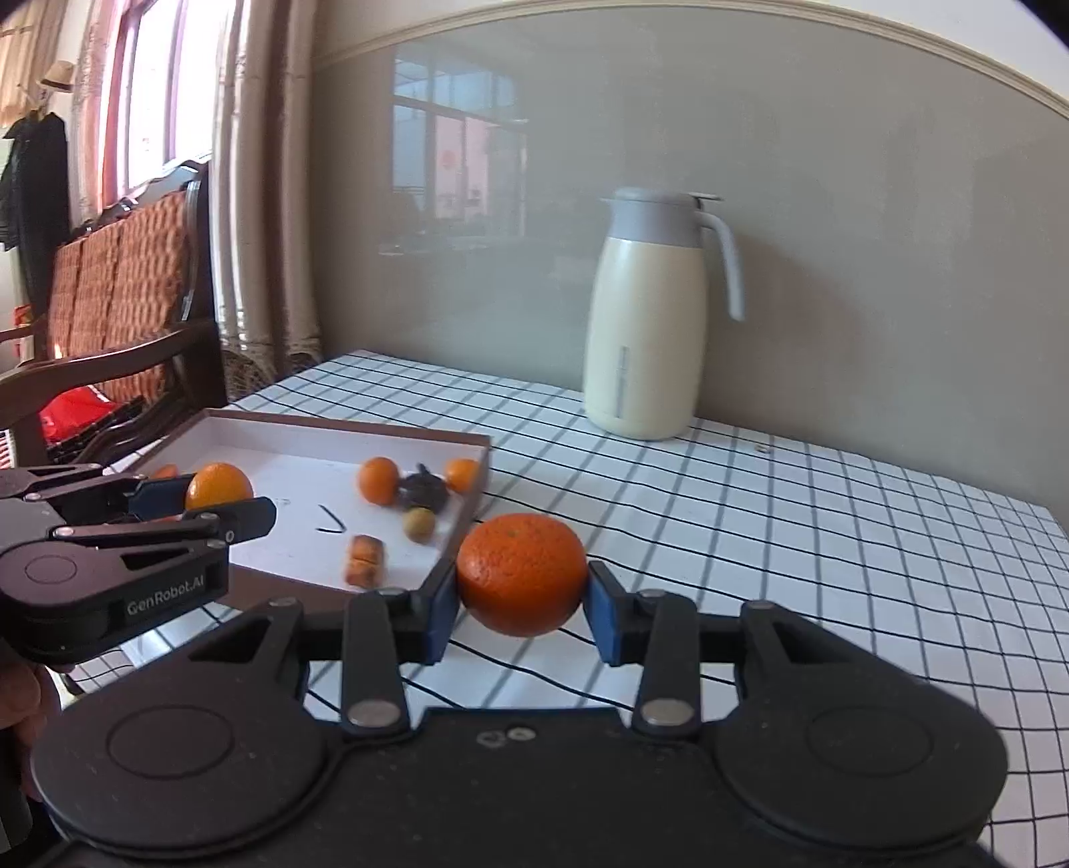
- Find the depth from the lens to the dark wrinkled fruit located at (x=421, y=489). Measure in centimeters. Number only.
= 40.2
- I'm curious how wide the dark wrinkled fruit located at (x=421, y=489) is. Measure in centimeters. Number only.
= 4.1
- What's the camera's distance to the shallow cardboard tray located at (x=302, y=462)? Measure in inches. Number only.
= 18.8
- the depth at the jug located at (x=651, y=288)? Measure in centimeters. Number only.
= 48.0
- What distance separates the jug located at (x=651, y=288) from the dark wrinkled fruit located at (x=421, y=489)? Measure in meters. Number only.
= 0.303
